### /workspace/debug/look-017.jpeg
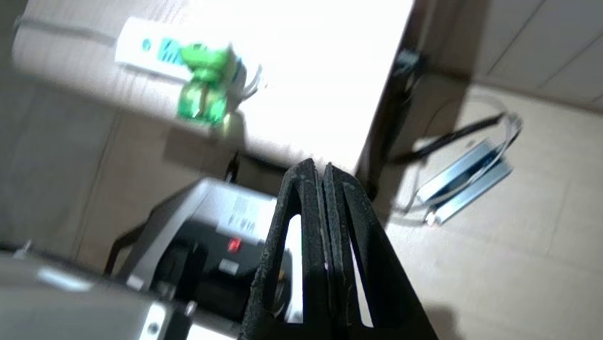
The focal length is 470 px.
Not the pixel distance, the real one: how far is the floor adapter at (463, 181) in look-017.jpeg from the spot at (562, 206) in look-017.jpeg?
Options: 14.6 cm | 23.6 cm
23.6 cm

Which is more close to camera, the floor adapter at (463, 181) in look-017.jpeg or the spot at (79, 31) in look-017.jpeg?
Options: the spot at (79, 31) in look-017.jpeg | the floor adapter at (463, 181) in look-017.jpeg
the spot at (79, 31) in look-017.jpeg

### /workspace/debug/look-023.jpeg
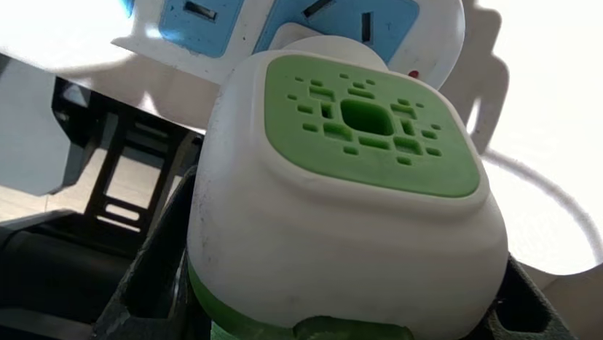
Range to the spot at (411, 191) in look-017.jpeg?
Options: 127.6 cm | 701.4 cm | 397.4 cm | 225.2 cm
127.6 cm

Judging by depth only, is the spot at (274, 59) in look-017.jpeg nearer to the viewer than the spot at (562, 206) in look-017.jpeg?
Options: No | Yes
Yes

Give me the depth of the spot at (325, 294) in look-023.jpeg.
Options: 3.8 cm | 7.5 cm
7.5 cm

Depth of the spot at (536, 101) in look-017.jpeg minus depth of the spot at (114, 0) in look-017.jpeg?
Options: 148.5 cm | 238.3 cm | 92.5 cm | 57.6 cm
57.6 cm

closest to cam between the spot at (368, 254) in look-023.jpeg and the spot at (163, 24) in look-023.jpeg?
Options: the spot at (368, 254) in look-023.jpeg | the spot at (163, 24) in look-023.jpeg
the spot at (368, 254) in look-023.jpeg

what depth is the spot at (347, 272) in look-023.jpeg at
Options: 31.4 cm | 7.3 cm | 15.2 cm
7.3 cm

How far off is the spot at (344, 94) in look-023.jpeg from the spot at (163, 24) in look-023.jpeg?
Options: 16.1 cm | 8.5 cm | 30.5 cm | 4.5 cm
8.5 cm

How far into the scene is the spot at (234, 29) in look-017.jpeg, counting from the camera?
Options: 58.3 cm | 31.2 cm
58.3 cm

